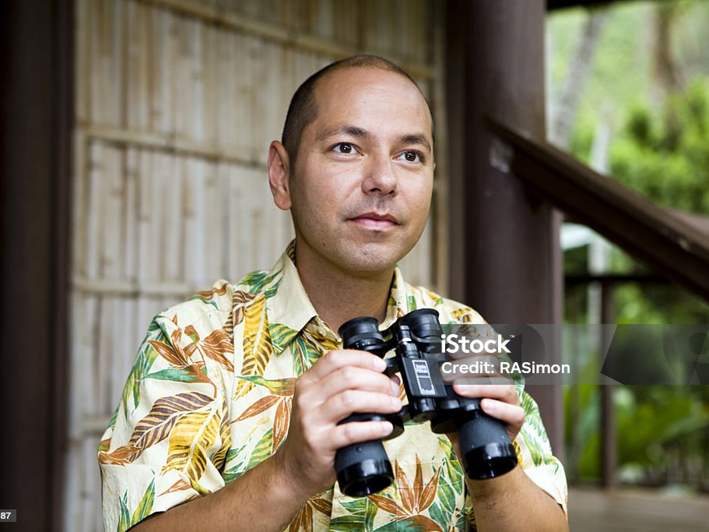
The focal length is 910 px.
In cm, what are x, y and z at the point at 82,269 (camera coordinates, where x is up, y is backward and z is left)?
(-1, -314, 94)

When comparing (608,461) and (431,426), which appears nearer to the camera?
(431,426)

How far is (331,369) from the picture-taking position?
1.30 m

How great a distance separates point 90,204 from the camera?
3146mm

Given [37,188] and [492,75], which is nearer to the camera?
[492,75]

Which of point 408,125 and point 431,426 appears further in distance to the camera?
point 408,125

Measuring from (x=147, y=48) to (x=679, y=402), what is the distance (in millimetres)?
6771

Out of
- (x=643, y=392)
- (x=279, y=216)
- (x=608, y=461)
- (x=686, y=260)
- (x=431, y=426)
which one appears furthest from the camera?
(x=643, y=392)

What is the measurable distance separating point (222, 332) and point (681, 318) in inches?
466

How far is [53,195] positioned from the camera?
3046 mm

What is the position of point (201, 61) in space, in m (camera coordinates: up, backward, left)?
(0.80, -3.55, 0.60)

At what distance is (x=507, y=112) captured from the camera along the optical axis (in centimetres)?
243

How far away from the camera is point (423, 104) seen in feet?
5.97

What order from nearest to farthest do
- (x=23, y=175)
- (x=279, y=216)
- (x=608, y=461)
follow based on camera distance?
(x=23, y=175) → (x=279, y=216) → (x=608, y=461)

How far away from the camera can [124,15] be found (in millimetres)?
3287

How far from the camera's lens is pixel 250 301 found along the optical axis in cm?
177

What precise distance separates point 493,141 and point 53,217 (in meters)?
1.53

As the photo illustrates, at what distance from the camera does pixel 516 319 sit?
233 centimetres

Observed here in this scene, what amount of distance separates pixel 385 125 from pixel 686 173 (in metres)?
11.9

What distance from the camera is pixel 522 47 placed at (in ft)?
7.99

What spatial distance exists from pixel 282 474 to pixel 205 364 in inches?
12.9

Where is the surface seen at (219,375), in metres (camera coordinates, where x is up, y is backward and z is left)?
(-0.20, -1.61, 0.24)

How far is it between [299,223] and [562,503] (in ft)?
2.38
